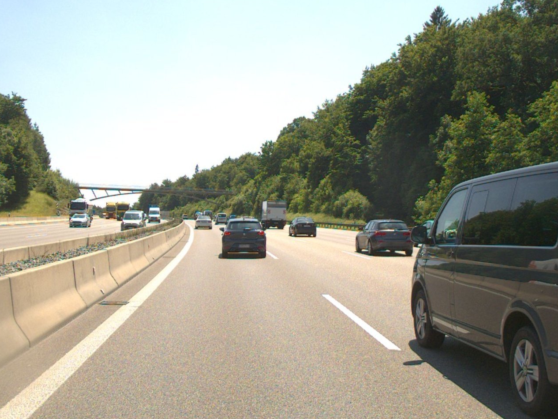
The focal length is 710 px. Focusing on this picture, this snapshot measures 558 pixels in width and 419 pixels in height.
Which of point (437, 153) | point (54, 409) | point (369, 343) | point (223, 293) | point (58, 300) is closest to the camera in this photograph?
point (54, 409)

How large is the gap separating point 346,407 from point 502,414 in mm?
1212

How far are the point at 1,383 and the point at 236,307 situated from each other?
19.8 feet

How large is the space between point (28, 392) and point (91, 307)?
19.6ft

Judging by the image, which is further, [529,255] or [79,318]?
[79,318]

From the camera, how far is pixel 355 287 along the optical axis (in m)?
15.9

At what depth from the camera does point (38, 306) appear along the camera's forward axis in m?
9.13

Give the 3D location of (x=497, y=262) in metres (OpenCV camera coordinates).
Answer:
(1.93, 0.45, 6.40)

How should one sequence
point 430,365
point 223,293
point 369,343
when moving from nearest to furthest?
1. point 430,365
2. point 369,343
3. point 223,293

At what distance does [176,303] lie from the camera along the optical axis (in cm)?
1253

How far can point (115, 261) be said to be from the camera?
1577 centimetres

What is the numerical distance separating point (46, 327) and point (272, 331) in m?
2.96

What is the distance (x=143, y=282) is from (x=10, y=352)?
9.17 m

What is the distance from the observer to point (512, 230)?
20.5 ft

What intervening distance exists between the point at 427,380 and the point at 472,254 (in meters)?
1.26

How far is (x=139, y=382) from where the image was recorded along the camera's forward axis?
6618mm

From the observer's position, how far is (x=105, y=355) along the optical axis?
7841 millimetres

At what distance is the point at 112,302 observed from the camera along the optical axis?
12.7 m

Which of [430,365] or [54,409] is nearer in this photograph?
[54,409]

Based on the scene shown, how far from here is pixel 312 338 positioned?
918 centimetres

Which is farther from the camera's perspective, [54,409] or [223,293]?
[223,293]

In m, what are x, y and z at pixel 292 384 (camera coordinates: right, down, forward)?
(0.12, 1.55, 6.61)

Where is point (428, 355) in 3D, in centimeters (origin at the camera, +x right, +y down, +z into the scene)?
(170, 158, 817)
